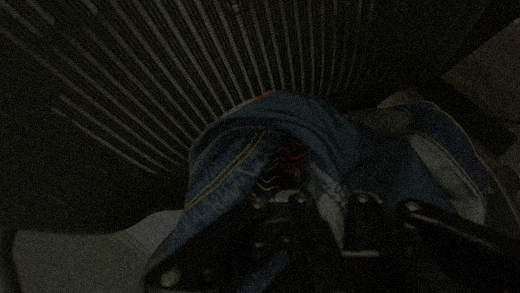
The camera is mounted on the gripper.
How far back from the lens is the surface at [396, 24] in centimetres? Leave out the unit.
24.0
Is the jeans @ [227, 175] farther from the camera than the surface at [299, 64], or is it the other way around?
surface at [299, 64]
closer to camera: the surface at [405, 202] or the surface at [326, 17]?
surface at [405, 202]
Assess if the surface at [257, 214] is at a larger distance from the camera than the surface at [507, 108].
no
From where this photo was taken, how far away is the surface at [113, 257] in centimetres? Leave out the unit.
91.8
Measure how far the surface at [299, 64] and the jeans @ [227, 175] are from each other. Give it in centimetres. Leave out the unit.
12.2
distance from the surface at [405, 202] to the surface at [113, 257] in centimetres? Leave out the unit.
100.0
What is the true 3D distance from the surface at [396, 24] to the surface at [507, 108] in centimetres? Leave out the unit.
88.6
